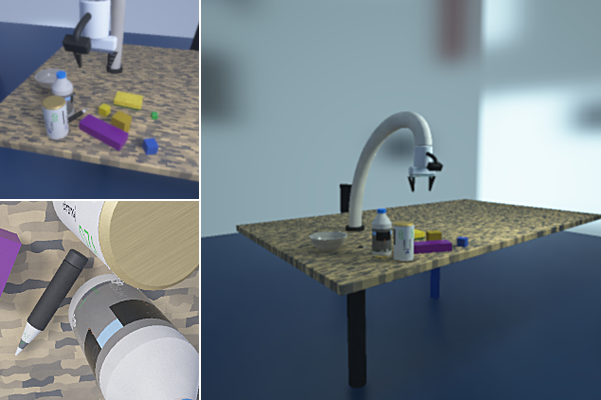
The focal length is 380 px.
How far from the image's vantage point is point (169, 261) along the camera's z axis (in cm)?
19.7

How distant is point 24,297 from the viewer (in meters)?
0.312

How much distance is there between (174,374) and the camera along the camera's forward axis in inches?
8.66

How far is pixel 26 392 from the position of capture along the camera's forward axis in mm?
352
